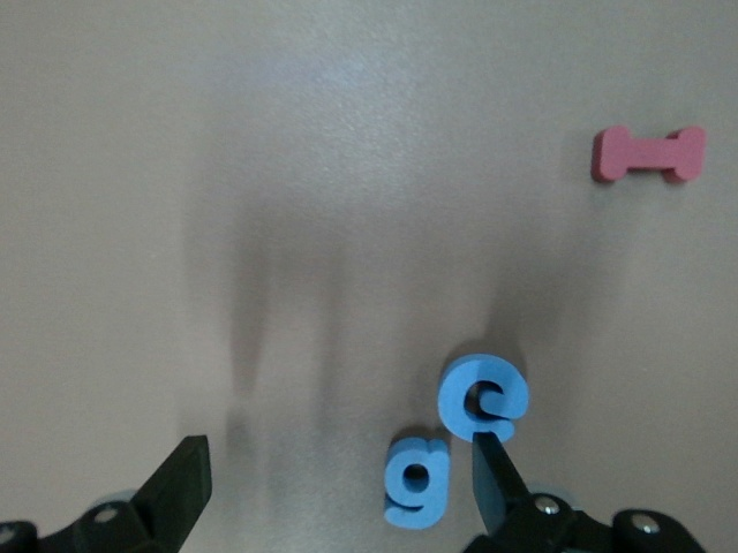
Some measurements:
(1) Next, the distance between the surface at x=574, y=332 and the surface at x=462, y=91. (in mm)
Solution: 93 millimeters.
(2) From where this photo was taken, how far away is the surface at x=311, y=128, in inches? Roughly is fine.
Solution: 6 inches.
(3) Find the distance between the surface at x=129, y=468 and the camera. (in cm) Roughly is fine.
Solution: 18 centimeters.
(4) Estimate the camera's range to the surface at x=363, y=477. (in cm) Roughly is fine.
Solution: 17 centimeters.
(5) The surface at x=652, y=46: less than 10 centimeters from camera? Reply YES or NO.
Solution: NO.
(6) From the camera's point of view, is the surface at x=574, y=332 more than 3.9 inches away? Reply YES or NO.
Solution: YES.
